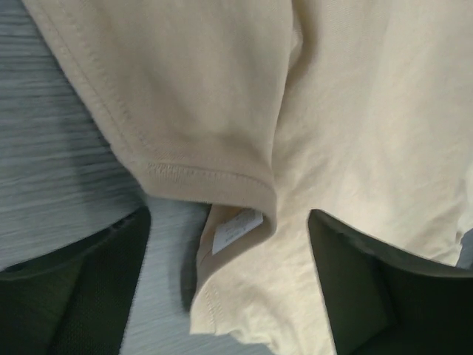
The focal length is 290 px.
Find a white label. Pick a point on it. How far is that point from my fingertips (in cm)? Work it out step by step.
Where the fingertips would meet: at (230, 214), depth: about 14.9 cm
White label: at (236, 230), depth: about 15.6 cm
Ahead = object depth - fingertip depth = 15.6 - 14.9 = 0.7 cm
Right of the fingertips: about 0.3 cm
Down from the fingertips: about 0.9 cm
Total distance = sqrt(ahead^2 + right^2 + down^2) = sqrt(0.7^2 + 0.3^2 + 0.9^2) = 1.2 cm
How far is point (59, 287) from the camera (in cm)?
7.2
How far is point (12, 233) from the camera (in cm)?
12.7
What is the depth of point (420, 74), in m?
0.192
